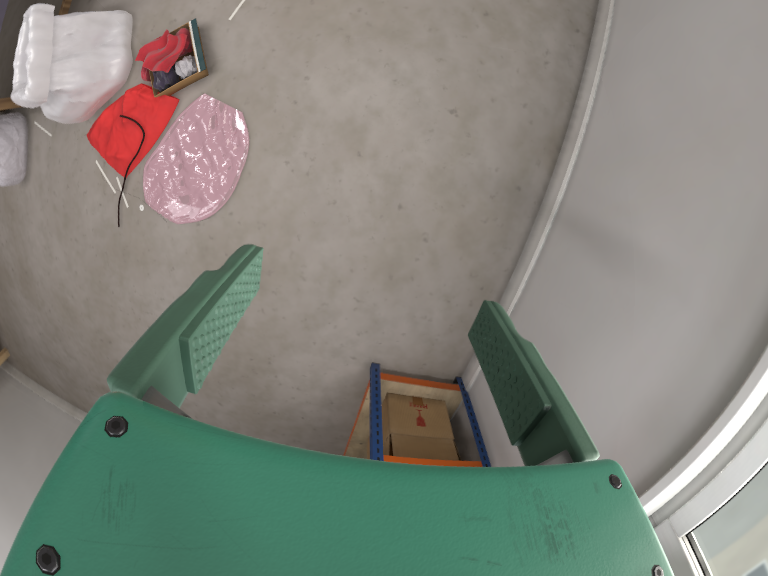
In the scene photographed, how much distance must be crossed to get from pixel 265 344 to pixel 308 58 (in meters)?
1.150

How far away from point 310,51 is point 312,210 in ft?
1.837

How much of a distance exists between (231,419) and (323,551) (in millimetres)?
1911

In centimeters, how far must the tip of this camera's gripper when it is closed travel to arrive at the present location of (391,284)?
107.4

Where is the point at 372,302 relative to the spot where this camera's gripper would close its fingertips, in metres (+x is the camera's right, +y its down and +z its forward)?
(-0.040, 0.054, 1.106)

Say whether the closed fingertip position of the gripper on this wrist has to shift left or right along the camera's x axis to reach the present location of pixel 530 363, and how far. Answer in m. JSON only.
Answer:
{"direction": "right", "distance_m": 0.059}

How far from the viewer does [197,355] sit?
0.077 metres

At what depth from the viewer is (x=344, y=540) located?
1.26 inches

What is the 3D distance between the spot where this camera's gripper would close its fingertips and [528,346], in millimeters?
72

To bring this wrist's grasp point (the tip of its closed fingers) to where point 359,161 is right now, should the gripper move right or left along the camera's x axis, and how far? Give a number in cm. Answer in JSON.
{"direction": "left", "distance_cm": 7.6}

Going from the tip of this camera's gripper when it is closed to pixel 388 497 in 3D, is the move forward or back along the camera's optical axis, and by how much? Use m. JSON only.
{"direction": "back", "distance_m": 0.107}

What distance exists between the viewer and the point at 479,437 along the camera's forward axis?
1.129 m

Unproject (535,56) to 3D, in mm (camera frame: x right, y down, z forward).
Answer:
(534, -816, 828)

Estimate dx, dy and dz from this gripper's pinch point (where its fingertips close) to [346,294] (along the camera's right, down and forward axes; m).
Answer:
(-0.140, 0.022, 1.086)

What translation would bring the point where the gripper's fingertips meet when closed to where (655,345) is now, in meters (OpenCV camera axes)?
(0.604, 0.124, 0.371)

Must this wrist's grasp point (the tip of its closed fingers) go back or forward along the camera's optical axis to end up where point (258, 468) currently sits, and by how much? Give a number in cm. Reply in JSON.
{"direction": "back", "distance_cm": 10.8}

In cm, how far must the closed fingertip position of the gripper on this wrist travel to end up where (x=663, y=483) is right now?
65.6

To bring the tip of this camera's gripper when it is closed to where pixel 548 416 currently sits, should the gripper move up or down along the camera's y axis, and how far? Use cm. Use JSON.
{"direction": "down", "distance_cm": 3.8}

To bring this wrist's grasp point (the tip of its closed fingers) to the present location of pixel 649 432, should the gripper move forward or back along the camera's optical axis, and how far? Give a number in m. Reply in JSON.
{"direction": "forward", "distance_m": 0.318}

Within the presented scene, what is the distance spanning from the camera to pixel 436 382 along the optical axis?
138.0 centimetres
